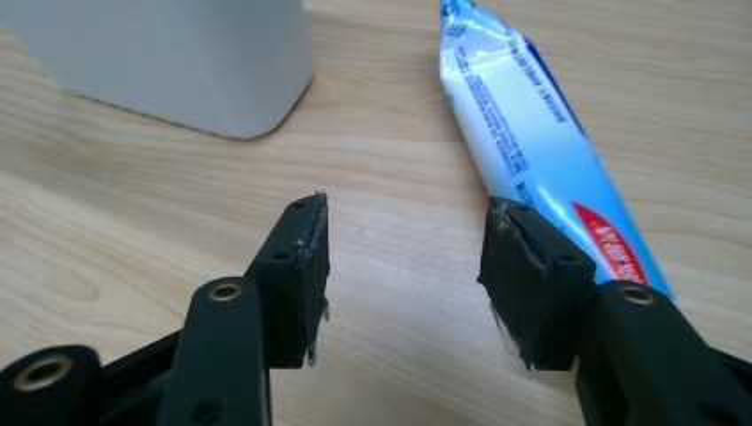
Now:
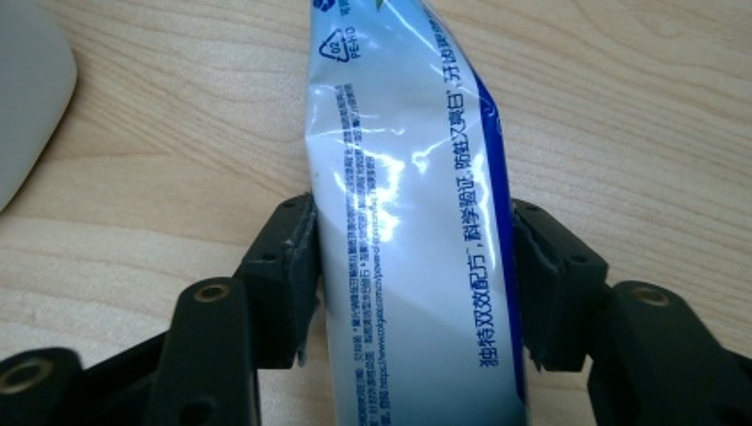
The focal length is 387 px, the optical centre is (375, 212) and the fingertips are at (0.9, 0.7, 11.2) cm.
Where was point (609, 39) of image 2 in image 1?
[588, 50]
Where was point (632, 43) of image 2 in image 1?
[601, 51]
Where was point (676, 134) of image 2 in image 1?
[639, 85]
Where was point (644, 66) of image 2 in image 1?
[611, 59]
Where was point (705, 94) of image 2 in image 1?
[650, 68]
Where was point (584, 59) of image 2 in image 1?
[576, 58]
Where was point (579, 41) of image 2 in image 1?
[571, 52]
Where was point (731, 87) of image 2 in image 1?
[665, 65]
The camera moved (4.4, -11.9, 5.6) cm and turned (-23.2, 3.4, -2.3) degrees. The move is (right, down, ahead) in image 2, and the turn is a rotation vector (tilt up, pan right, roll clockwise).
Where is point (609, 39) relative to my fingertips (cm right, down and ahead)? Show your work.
In image 1: (588, 50)
Lens distortion: small
With the camera's turn undone = (588, 50) rotated by (23.2, -3.4, 2.3) degrees = (630, -163)
Parallax in y = -163 − 39 = -202 px
Pixels from centre = -163 − 212 = -375 px
Depth = (focal length × move down − pixels from centre × move ahead) ÷ parallax = (387 × (-11.9) − (-375) × 5.6) ÷ (-202) = (-4605.3 − (-2100)) ÷ (-202) = -2505.3 ÷ (-202) = 12.4 cm
Right of the camera = (x − centre x) × depth ÷ focal length = (609 − 375) × 12.4 ÷ 387 = 7.5 cm
Down from the camera = (y − centre y) × depth ÷ focal length = (39 − 212) × 12.4 ÷ 387 = -5.5 cm
Offset = (right, down, depth) − fingertips = (7.5, -5.5, 12.4) − (0.9, 0.7, 11.2) = (6.6, -6.2, 1.2) cm
Between the fingers? no
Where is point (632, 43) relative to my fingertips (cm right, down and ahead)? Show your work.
In image 1: (601, 51)
Lens distortion: small
With the camera's turn undone = (601, 51) rotated by (23.2, -3.4, 2.3) degrees = (646, -160)
Parallax in y = -160 − 43 = -203 px
Pixels from centre = -160 − 212 = -372 px
Depth = (focal length × move down − pixels from centre × move ahead) ÷ parallax = (387 × (-11.9) − (-372) × 5.6) ÷ (-203) = (-4605.3 − (-2083.2)) ÷ (-203) = -2522.1 ÷ (-203) = 12.4 cm
Right of the camera = (x − centre x) × depth ÷ focal length = (632 − 375) × 12.4 ÷ 387 = 8.2 cm
Down from the camera = (y − centre y) × depth ÷ focal length = (43 − 212) × 12.4 ÷ 387 = -5.4 cm
Offset = (right, down, depth) − fingertips = (8.2, -5.4, 12.4) − (0.9, 0.7, 11.2) = (7.3, -6.1, 1.2) cm
Between the fingers? no
